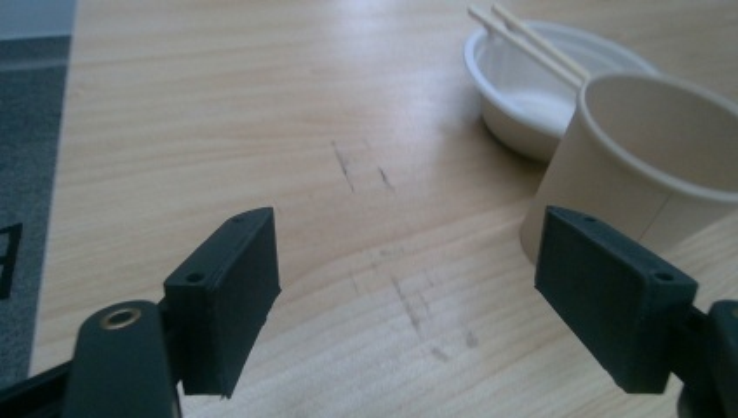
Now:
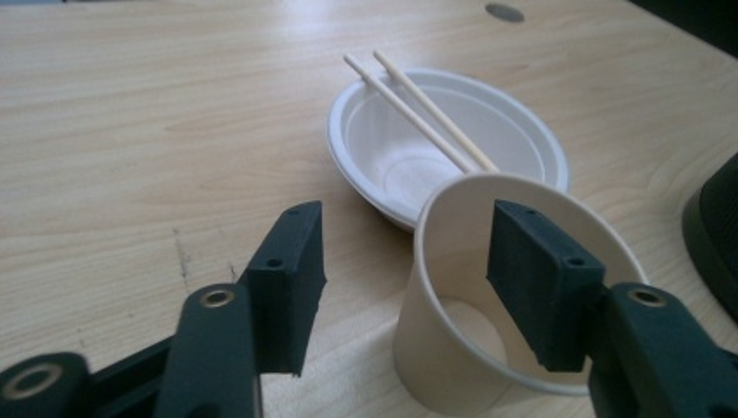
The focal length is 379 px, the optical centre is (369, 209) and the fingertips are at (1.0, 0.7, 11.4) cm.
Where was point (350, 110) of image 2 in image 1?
[477, 50]
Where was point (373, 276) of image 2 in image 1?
[496, 186]
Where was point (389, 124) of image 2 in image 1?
[502, 71]
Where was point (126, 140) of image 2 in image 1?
[283, 78]
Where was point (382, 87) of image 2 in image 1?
[505, 33]
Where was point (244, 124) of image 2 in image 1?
[373, 70]
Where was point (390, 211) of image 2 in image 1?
[527, 120]
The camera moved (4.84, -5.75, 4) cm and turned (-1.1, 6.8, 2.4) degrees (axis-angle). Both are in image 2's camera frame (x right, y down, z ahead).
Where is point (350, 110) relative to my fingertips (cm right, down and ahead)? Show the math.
Same point in image 1: (477, 50)
Lens distortion: small
Corrected for the turn = (477, 50) rotated by (1.1, -6.8, -2.4) degrees = (424, 42)
Disparity in x = 424 - 350 = 74 px
Pixels from centre = 424 - 369 = 55 px
Depth = (focal length × move right - pixels from centre × move ahead) / disparity = (379 × 4.84 - 55 × 4) / 74 = (1834.36 - 220) / 74 = 1614.36 / 74 = 21.8 cm
Right of the camera = (x - centre x) × depth / focal length = (350 - 369) × 21.8 / 379 = -1.1 cm
Down from the camera = (y - centre y) × depth / focal length = (110 - 209) × 21.8 / 379 = -5.7 cm
Offset = (right, down, depth) - fingertips = (-1.1, -5.7, 21.8) - (1.0, 0.7, 11.4) = (-2.1, -6.4, 10.4) cm
Between the fingers? no
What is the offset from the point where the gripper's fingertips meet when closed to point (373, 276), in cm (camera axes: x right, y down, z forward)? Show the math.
Same point in image 1: (496, 186)
Lens distortion: small
Corrected for the turn = (496, 186) rotated by (1.1, -6.8, -2.4) degrees = (447, 175)
Disparity in y = 175 - 276 = -101 px
Pixels from centre = 175 - 209 = -34 px
Depth = (focal length × move down - pixels from centre × move ahead) / disparity = (379 × (-5.75) - (-34) × 4) / (-101) = (-2179.25 - (-136)) / (-101) = -2043.25 / (-101) = 20.2 cm
Right of the camera = (x - centre x) × depth / focal length = (373 - 369) × 20.2 / 379 = 0.2 cm
Down from the camera = (y - centre y) × depth / focal length = (276 - 209) × 20.2 / 379 = 3.6 cm
Offset = (right, down, depth) - fingertips = (0.2, 3.6, 20.2) - (1.0, 0.7, 11.4) = (-0.8, 2.9, 8.8) cm
Between the fingers? no
